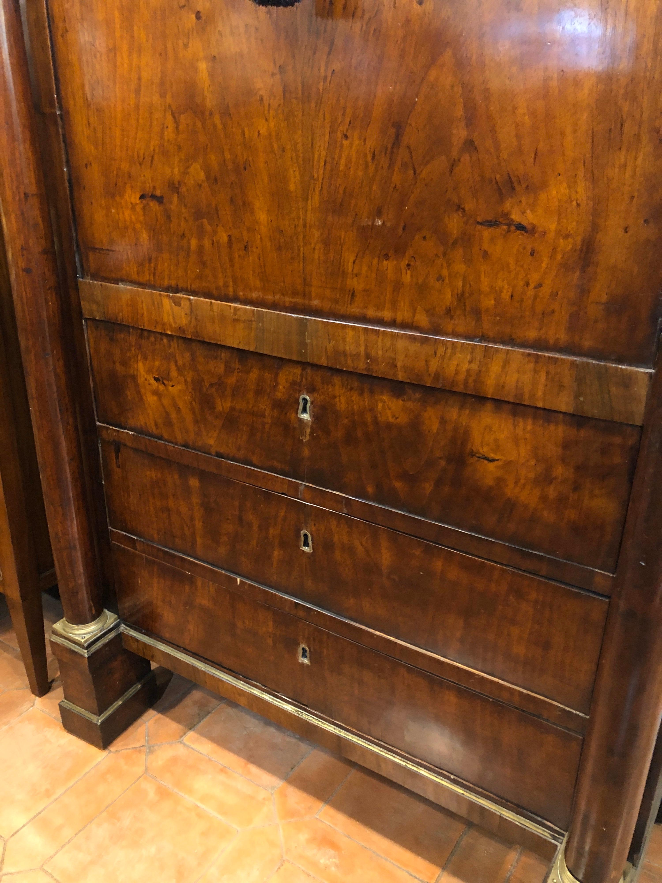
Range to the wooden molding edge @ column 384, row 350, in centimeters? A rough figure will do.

122 centimeters.

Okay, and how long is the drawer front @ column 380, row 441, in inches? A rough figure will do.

29 inches.

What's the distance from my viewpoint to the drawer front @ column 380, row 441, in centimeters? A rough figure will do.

127 centimeters.

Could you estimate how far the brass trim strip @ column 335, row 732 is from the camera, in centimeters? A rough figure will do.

148 centimeters.

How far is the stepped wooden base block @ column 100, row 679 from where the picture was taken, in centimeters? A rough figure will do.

171 centimeters.

